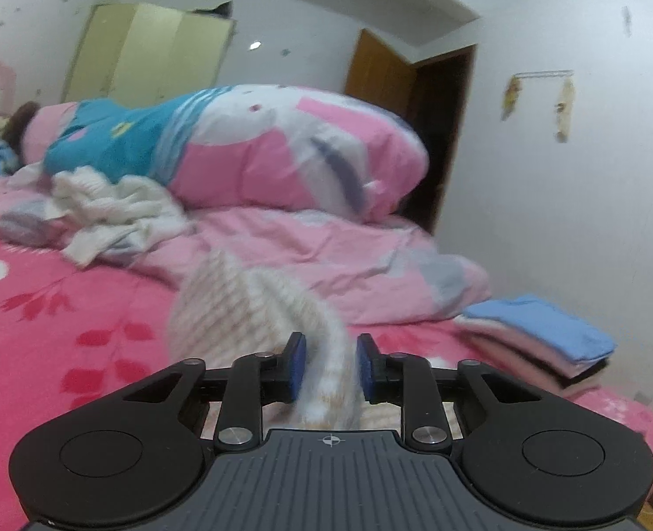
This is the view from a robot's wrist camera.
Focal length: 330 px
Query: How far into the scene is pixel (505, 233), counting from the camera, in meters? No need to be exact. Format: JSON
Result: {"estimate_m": 1.59}
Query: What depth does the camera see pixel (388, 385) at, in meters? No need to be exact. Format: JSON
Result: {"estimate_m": 0.10}
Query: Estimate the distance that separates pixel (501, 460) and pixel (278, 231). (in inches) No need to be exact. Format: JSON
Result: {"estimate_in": 27}
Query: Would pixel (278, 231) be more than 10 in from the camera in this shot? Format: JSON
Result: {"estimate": true}
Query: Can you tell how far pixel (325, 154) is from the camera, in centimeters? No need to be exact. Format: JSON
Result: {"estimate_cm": 73}
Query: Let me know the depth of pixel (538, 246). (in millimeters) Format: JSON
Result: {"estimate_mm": 1380}
